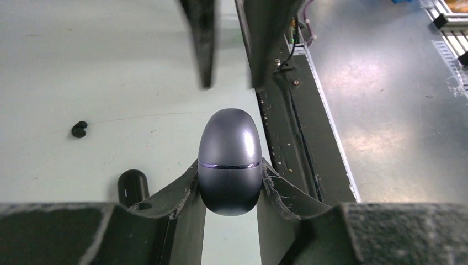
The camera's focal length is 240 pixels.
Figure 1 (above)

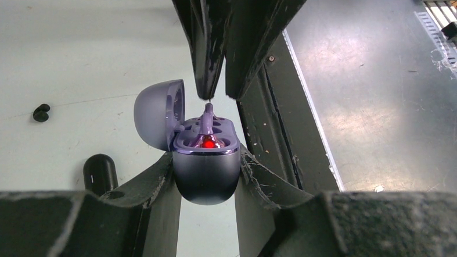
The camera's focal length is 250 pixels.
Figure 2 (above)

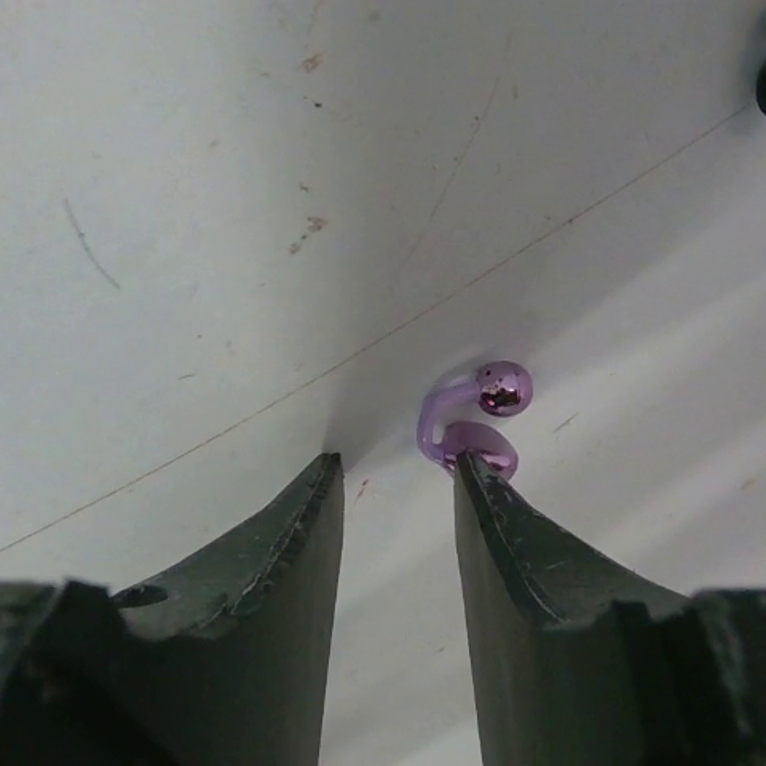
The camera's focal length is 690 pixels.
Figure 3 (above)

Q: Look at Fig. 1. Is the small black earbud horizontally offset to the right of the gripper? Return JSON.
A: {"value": false}
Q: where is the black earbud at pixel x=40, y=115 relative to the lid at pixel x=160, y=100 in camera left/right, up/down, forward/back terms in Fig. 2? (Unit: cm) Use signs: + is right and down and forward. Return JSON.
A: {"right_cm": -22.4, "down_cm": 0.4, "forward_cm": 25.8}
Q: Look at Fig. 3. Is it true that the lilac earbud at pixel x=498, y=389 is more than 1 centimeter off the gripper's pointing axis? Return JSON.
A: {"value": true}
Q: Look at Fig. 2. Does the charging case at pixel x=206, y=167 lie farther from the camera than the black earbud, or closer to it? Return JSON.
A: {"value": "closer"}
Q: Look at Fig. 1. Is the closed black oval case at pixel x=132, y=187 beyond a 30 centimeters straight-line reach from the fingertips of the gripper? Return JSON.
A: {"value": false}
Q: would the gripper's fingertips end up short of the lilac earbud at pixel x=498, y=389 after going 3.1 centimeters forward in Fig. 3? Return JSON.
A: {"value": false}
